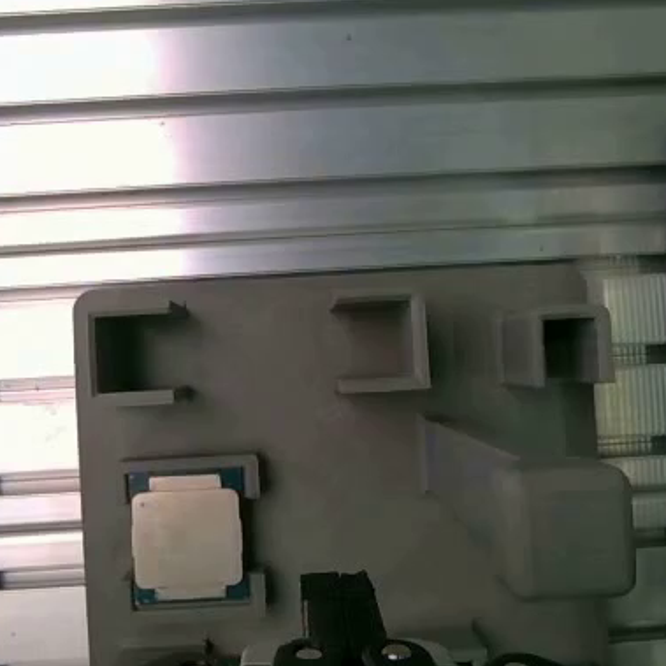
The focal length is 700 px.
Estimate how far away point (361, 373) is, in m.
0.29
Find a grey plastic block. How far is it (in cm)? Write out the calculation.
Pixel: (577, 357)
Edge pixels: (500, 350), (610, 341)
Size in pixels = sqrt((610 - 500)**2 + (350 - 341)**2) = 110 px
Real size ~ 4.4 cm
Depth = focal length * real size / size in pixels = 700 * 4.4 / 110 = 28.0 cm
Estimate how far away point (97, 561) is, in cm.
28.8
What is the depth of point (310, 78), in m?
0.30
